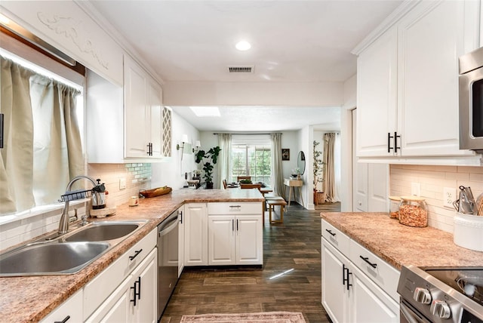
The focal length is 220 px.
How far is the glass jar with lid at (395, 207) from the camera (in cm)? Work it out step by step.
Opposite edges: (395, 196), (395, 219)
Actual size ≈ 17.8 cm
Size in pixels = 219 − 196 = 23 px
Depth = focal length × actual size / size in pixels = 220 × 17.8 / 23 = 170.3 cm
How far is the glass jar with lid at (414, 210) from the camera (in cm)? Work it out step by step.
Opposite edges: (413, 196), (413, 227)
Actual size ≈ 20.9 cm
Size in pixels = 227 − 196 = 31 px
Depth = focal length × actual size / size in pixels = 220 × 20.9 / 31 = 148.3 cm
